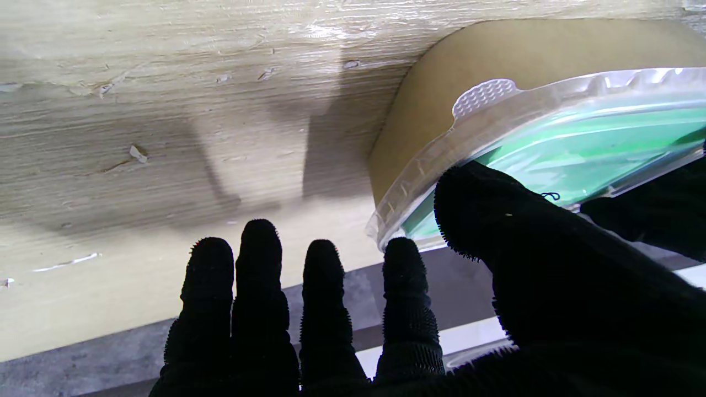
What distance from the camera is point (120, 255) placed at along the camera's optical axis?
18.0cm

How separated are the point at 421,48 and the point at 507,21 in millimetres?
31

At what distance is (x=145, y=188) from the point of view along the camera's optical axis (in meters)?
0.130

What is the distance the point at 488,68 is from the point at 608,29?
0.193ft

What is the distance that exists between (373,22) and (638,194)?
0.196 m

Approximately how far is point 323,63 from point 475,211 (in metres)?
0.066

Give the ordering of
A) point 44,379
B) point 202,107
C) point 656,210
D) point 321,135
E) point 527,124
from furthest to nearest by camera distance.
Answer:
point 44,379
point 656,210
point 321,135
point 202,107
point 527,124

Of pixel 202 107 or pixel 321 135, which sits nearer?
pixel 202 107

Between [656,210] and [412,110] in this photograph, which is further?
[656,210]

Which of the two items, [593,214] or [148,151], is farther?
[593,214]

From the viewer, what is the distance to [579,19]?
0.362ft

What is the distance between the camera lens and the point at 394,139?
0.120 m

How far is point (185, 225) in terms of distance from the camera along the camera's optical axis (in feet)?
0.560

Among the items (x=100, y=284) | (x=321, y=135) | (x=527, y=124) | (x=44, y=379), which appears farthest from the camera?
(x=44, y=379)

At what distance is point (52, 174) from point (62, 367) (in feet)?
1.240

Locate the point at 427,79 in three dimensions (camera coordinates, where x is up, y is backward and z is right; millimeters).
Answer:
(41, -101, 29)

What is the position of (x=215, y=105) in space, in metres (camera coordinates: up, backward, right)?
(0.032, -0.101, -0.042)

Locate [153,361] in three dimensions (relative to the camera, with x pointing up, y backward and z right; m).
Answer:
(-0.188, -0.349, -0.220)

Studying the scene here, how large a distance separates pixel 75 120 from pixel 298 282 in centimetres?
32.8

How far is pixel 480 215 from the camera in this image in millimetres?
76

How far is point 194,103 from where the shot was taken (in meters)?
0.098

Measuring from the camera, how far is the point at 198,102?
0.098 metres

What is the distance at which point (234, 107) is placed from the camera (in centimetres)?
10.4
